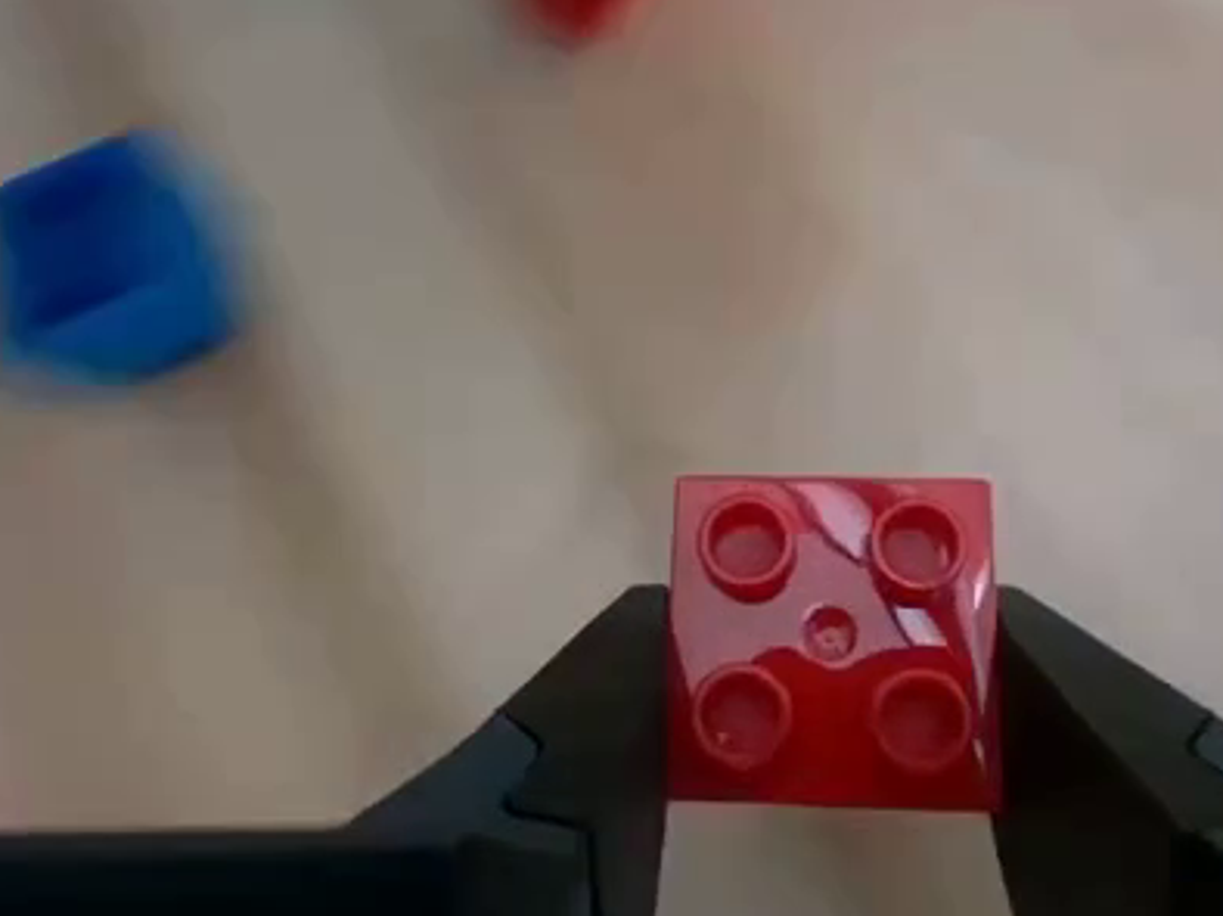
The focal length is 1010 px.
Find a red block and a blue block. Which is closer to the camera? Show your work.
Red block: pixel (830, 588), depth ≈ 9.0 cm
Blue block: pixel (113, 305), depth ≈ 15.8 cm
Depths: 9.0 < 15.8
Answer: red block
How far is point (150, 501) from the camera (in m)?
0.172
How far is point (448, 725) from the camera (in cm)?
15.4
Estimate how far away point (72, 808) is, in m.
0.162
